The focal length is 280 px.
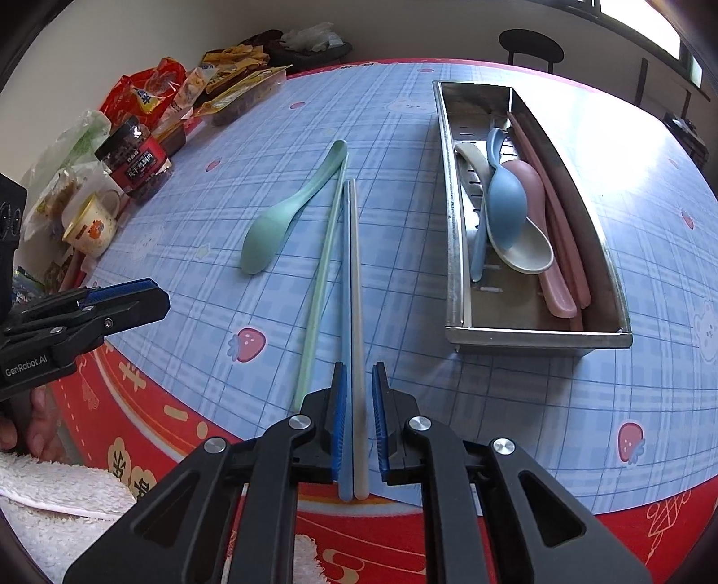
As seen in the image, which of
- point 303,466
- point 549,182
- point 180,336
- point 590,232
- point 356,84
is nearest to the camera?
point 303,466

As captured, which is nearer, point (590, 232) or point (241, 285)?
point (590, 232)

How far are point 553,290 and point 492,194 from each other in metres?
0.064

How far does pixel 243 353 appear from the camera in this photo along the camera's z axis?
0.554 ft

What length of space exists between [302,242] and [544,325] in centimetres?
17.3

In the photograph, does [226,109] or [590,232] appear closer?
[590,232]

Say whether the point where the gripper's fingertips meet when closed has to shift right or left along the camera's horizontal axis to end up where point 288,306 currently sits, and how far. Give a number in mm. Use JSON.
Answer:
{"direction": "left", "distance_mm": 46}

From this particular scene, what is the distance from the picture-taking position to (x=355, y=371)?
0.476 ft

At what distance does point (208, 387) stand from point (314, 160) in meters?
0.226

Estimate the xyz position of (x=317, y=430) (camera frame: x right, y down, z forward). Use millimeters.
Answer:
(-13, 42, 80)

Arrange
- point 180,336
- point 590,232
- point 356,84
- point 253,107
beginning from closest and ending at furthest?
point 590,232 < point 180,336 < point 356,84 < point 253,107

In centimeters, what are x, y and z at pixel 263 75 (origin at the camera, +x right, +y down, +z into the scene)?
(-19.0, -45.0, 39.7)

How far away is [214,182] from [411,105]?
26.1 cm

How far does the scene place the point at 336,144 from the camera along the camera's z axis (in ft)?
0.752

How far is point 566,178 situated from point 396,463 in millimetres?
194

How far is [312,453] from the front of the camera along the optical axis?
7.2 centimetres

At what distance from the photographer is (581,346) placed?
0.087 m

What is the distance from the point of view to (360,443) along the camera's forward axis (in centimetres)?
12.6

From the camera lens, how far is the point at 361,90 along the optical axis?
32.8cm

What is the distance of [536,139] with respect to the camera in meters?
0.171

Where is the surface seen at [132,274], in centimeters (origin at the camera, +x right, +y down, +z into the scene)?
(-27.5, -3.0, 25.3)

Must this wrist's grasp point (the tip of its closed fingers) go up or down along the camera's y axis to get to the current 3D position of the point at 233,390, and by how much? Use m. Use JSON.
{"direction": "down", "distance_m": 0.022}

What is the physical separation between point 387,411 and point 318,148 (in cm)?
27.0

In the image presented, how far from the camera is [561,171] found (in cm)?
13.9

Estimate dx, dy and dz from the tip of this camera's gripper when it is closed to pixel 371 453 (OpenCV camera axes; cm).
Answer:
(0.6, 4.2, -0.4)

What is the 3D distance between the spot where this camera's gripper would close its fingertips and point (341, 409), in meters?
0.039

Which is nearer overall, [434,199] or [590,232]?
[590,232]
